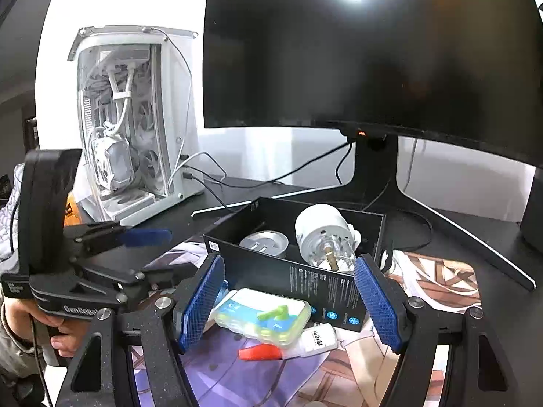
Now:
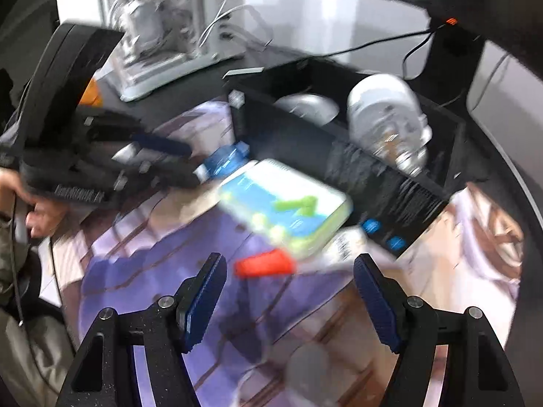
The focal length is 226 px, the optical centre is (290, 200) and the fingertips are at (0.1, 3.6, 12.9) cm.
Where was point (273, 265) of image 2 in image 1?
[268, 356]
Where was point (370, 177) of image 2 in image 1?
[320, 284]
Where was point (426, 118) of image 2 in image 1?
[352, 226]
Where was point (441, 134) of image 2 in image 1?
[371, 229]
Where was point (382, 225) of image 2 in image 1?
[338, 314]
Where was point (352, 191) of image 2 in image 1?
[309, 297]
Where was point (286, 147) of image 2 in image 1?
[256, 276]
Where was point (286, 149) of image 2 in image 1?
[256, 278]
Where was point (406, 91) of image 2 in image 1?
[333, 214]
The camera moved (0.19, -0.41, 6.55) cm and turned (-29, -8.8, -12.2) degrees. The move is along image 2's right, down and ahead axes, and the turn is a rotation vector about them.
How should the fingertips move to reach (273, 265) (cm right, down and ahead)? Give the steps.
Same point in image 1: (268, 356)
Lens distortion: too large to triangulate
Depth by eye ≈ 13.3 cm
Right of the camera = (x − centre x) × depth / focal length = (273 − 290) × 13.3 / 226 = -1.0 cm
Down from the camera = (y − centre y) × depth / focal length = (265 − 200) × 13.3 / 226 = 3.8 cm
Offset = (right, down, depth) − fingertips = (-1.0, 3.8, 13.3) − (0.1, 3.6, 12.9) = (-1.1, 0.2, 0.4) cm
Is that point where the fingertips would close? yes
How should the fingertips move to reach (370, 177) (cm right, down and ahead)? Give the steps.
Same point in image 1: (320, 284)
Lens distortion: too large to triangulate
Depth by eye ≈ 12.1 cm
Right of the camera ≈ 4.6 cm
Down from the camera ≈ -1.3 cm
Offset = (right, down, depth) − fingertips = (4.6, -1.3, 12.1) − (0.1, 3.6, 12.9) = (4.5, -4.9, -0.8) cm
Is that point where the fingertips would close? no
